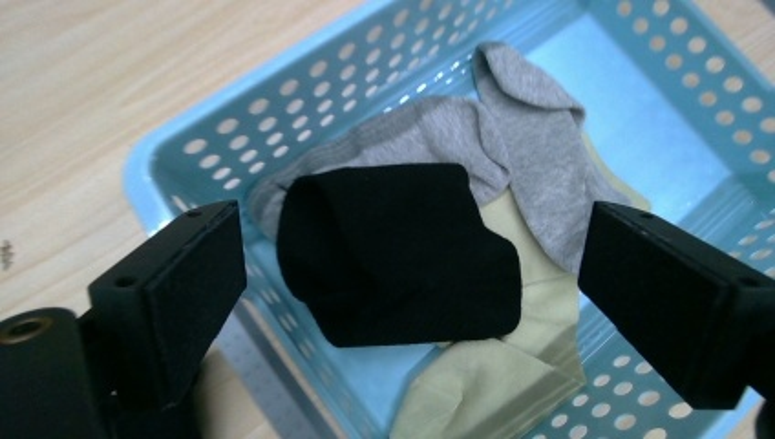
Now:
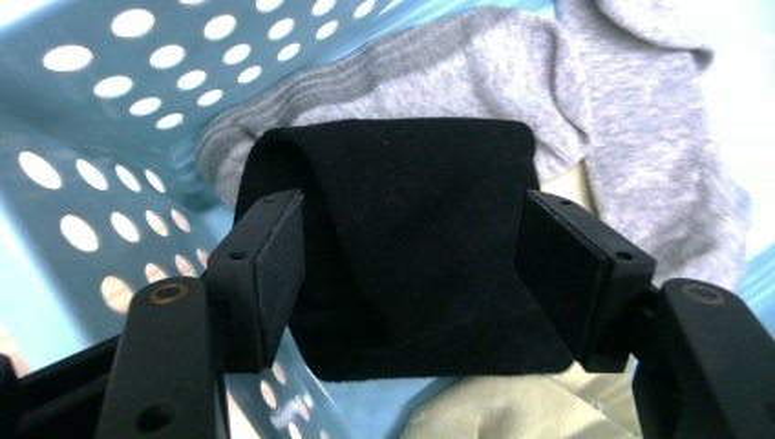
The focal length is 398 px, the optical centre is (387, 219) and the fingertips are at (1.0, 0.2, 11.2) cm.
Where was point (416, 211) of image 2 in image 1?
[390, 218]
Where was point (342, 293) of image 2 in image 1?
[348, 279]
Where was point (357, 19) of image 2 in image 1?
[346, 112]
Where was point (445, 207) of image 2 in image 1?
[408, 216]
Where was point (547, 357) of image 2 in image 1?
[497, 319]
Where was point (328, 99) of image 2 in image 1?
[331, 162]
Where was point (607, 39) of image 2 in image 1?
[513, 108]
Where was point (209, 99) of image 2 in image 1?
[256, 169]
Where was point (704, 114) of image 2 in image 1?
[581, 147]
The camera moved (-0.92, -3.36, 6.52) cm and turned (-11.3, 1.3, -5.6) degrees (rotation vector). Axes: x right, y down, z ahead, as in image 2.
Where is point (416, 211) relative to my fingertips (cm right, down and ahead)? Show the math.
Same point in image 1: (390, 218)
Lens distortion: small
Corrected for the turn = (390, 218) rotated by (11.3, -1.3, 5.6) degrees = (385, 138)
Parallax in y = 138 − 211 = -73 px
Pixels from centre = 138 − 219 = -81 px
Depth = (focal length × move down − pixels from centre × move ahead) ÷ parallax = (398 × (-3.36) − (-81) × 6.52) ÷ (-73) = (-1337.28 − (-528.12)) ÷ (-73) = -809.16 ÷ (-73) = 11.1 cm
Right of the camera = (x − centre x) × depth ÷ focal length = (416 − 387) × 11.1 ÷ 398 = 0.8 cm
Down from the camera = (y − centre y) × depth ÷ focal length = (211 − 219) × 11.1 ÷ 398 = -0.2 cm
Offset = (right, down, depth) − fingertips = (0.8, -0.2, 11.1) − (1.0, 0.2, 11.2) = (-0.2, -0.4, -0.1) cm
Between the fingers? yes
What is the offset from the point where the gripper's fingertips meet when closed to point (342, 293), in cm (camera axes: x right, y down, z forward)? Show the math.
Same point in image 1: (348, 279)
Lens distortion: small
Corrected for the turn = (348, 279) rotated by (11.3, -1.3, 5.6) degrees = (337, 196)
Parallax in y = 196 − 293 = -97 px
Pixels from centre = 196 − 219 = -23 px
Depth = (focal length × move down − pixels from centre × move ahead) ÷ parallax = (398 × (-3.36) − (-23) × 6.52) ÷ (-97) = (-1337.28 − (-149.96)) ÷ (-97) = -1187.32 ÷ (-97) = 12.2 cm
Right of the camera = (x − centre x) × depth ÷ focal length = (342 − 387) × 12.2 ÷ 398 = -1.4 cm
Down from the camera = (y − centre y) × depth ÷ focal length = (293 − 219) × 12.2 ÷ 398 = 2.3 cm
Offset = (right, down, depth) − fingertips = (-1.4, 2.3, 12.2) − (1.0, 0.2, 11.2) = (-2.4, 2.1, 1.0) cm
Between the fingers? no
